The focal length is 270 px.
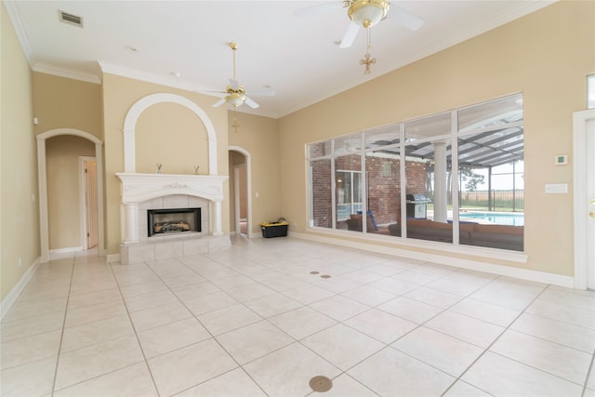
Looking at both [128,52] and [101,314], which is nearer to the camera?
[101,314]

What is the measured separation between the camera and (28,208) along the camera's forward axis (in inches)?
173

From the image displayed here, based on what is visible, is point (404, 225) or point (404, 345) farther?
point (404, 225)

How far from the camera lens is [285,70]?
217 inches

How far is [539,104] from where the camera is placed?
361 cm

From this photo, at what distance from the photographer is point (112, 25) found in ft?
13.1

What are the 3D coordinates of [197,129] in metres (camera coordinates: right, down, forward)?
(-2.35, -1.62, 6.29)

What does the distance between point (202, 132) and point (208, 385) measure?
5.61 metres

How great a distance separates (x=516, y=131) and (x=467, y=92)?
936 millimetres

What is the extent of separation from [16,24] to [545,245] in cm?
800

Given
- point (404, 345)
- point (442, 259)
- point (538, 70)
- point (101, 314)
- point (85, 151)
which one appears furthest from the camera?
point (85, 151)

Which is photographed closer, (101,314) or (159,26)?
(101,314)

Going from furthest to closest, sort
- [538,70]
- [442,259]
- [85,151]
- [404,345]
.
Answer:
[85,151]
[442,259]
[538,70]
[404,345]

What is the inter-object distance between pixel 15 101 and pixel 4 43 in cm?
81

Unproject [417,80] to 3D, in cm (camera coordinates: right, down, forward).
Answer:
(220, -215, 489)

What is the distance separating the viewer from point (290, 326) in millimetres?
2572

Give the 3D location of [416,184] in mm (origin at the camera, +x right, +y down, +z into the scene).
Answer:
(2296, -270, 5188)

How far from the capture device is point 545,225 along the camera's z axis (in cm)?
361

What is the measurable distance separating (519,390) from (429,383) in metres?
0.54

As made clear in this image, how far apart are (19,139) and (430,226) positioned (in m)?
6.77

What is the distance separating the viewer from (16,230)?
11.9 feet

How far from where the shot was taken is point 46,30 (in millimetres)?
4102

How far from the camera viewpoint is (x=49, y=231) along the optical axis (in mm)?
5992
